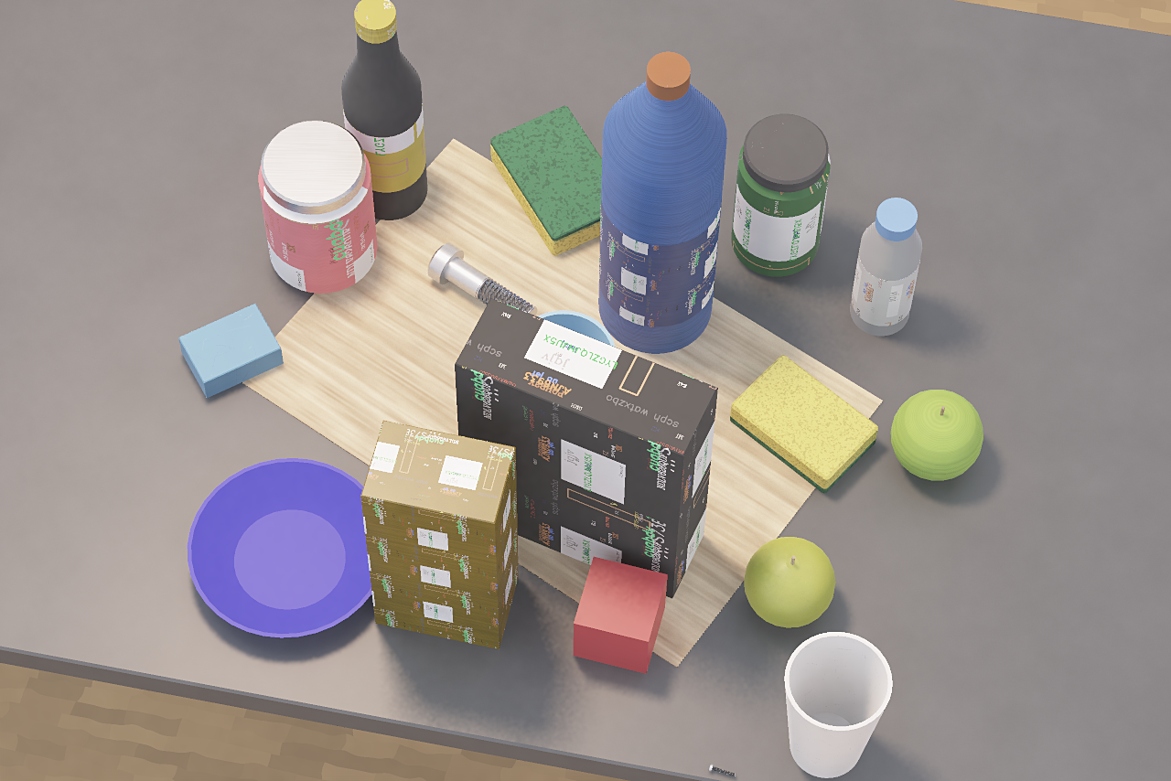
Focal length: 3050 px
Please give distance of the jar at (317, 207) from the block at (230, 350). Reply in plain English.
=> The jar at (317, 207) and the block at (230, 350) sit about 0.14 metres from each other.
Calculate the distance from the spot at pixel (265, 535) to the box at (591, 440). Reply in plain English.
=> A string stretched from the spot at pixel (265, 535) to the box at (591, 440) would measure 0.30 metres.
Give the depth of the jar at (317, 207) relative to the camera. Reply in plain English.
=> The depth at the jar at (317, 207) is 2.25 metres.
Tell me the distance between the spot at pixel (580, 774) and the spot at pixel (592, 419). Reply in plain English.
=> The spot at pixel (580, 774) and the spot at pixel (592, 419) are 0.89 metres apart.
